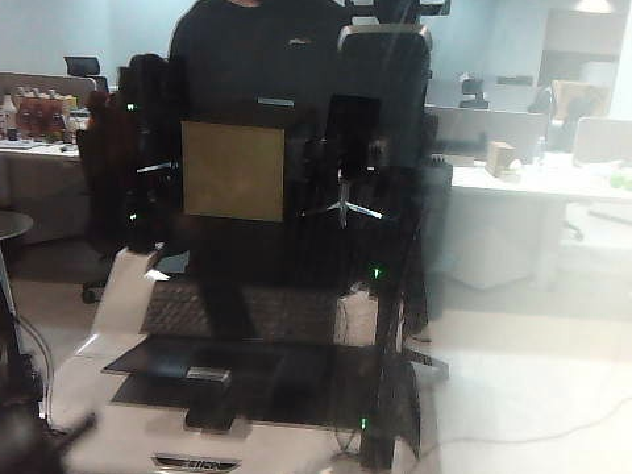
Which is farther out, the spot at pixel [104, 377] or the spot at pixel [213, 378]?
Answer:
the spot at pixel [104, 377]
Work out how far the spot at pixel [339, 432] is from the camera's viewpoint. Write numbers in words.
Answer:
one hundred nine centimetres
Distance from the spot at pixel [104, 377] to the spot at pixel [307, 421]? Write numbers in words.
Answer:
forty-three centimetres
Please report the distance between the lens and the spot at pixel [156, 349]. Write numbers in words.
Answer:
one hundred twenty-nine centimetres
Which lies at the greater depth: the spot at pixel [307, 421] or the spot at pixel [178, 314]?
Answer:
the spot at pixel [178, 314]
Estimate the distance from the camera to the spot at pixel [273, 403]. Write numbers in words.
Answer:
one hundred fifteen centimetres
